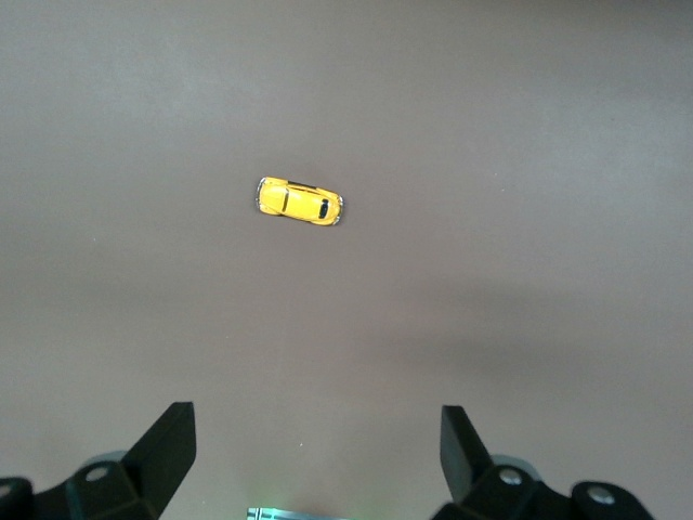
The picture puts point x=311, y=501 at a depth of 65.8 centimeters.
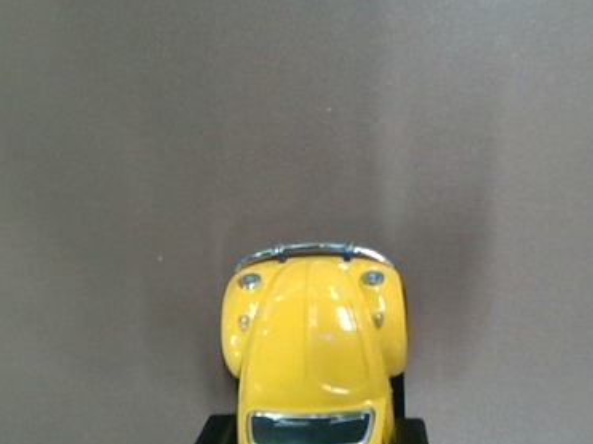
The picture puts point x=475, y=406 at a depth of 16.7 centimeters.
